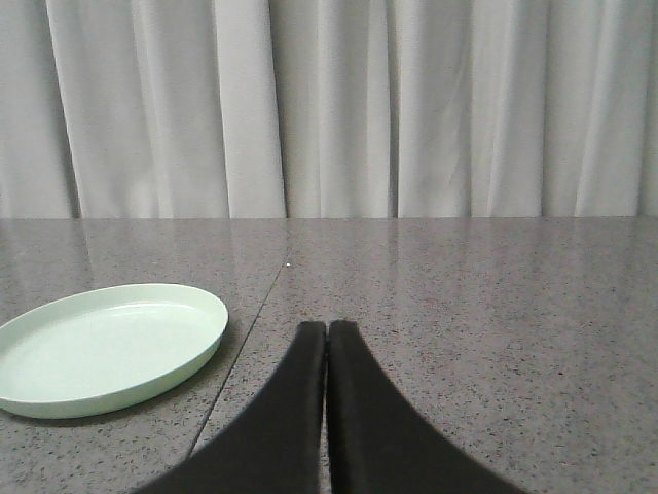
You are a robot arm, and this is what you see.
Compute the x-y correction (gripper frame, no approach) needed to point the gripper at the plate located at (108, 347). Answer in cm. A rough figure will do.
left: 17 centimeters, down: 16 centimeters
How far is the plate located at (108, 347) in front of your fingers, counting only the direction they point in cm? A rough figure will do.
about 25 centimeters
